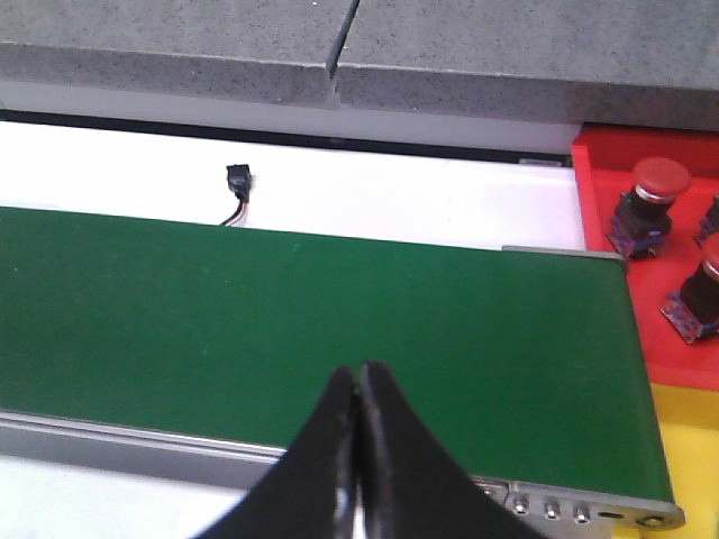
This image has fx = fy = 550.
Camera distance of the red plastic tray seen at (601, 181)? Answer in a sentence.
The depth of the red plastic tray seen at (601, 181) is 501 mm.
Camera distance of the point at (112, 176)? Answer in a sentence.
The depth of the point at (112, 176) is 535 mm.
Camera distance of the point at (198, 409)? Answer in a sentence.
The depth of the point at (198, 409) is 299 mm.
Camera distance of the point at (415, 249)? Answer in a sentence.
The depth of the point at (415, 249) is 367 mm.
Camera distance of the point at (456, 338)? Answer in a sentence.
The depth of the point at (456, 338) is 323 mm.
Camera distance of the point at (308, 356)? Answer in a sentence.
The depth of the point at (308, 356) is 319 mm.
